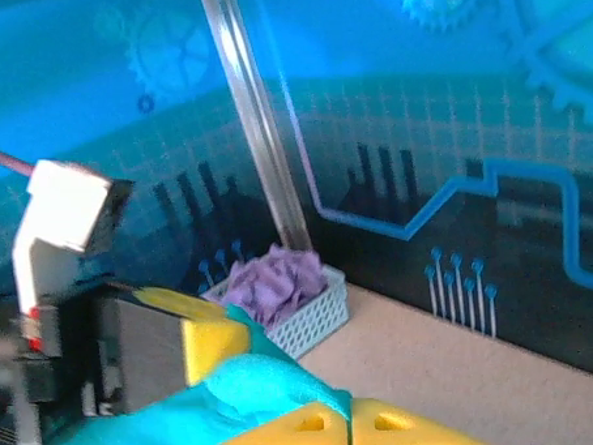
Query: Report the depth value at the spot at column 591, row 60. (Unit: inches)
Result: 18.7 inches.
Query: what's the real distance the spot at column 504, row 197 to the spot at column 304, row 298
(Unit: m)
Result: 0.384 metres.
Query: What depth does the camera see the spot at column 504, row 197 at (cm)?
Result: 62.6 centimetres.
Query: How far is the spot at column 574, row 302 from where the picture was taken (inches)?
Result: 24.2 inches.
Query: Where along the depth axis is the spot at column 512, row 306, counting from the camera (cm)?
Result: 69.6 centimetres.
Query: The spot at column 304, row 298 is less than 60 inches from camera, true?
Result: Yes.
